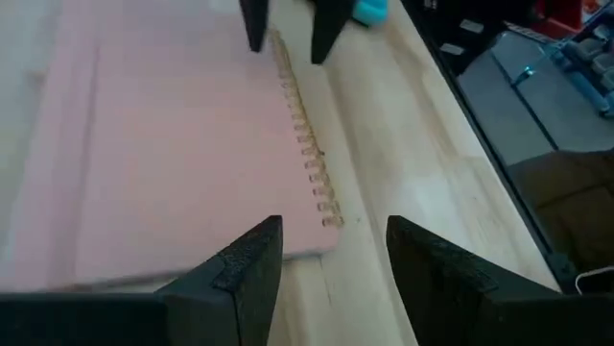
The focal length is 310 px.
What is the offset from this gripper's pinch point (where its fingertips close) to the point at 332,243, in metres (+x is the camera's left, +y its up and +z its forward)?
(-0.002, -0.016, 0.053)

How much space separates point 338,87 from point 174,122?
12.6 cm

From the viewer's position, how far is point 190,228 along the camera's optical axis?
14.1 cm

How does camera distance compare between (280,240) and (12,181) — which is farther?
(12,181)

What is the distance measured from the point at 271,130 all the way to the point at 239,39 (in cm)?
8.5

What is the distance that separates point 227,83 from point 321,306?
144 millimetres

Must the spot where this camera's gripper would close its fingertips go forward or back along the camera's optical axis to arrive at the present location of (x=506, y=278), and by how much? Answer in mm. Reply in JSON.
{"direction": "back", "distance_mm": 46}

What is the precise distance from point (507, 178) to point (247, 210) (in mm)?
221

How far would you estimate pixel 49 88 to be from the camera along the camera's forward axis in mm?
152

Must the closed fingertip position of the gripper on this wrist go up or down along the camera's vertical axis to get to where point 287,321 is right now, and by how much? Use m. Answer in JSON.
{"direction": "down", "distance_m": 0.044}

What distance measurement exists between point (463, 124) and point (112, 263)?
280 millimetres

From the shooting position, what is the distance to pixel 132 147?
15.1cm

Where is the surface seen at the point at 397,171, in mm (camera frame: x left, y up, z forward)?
(-61, 3, 214)

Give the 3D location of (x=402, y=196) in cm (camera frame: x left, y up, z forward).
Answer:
(-6.0, -1.3, 20.2)

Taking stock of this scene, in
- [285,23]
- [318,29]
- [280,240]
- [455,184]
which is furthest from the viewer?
[285,23]

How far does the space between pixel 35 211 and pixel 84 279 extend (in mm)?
35

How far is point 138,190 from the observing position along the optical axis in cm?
14.1

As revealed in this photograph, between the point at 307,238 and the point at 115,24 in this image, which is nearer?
the point at 307,238

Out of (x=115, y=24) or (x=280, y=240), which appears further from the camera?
(x=115, y=24)

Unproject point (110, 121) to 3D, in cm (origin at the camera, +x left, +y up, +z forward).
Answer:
(10.0, 2.7, 15.5)

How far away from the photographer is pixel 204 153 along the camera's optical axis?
0.165 meters

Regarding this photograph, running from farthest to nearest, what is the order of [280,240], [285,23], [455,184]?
[285,23]
[455,184]
[280,240]

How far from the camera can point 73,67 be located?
16.3 centimetres

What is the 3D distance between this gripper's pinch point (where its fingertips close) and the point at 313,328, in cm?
5.6

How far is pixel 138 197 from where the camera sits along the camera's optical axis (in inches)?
5.49

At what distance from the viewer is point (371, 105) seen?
0.243m

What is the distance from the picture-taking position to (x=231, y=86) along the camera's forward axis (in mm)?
199
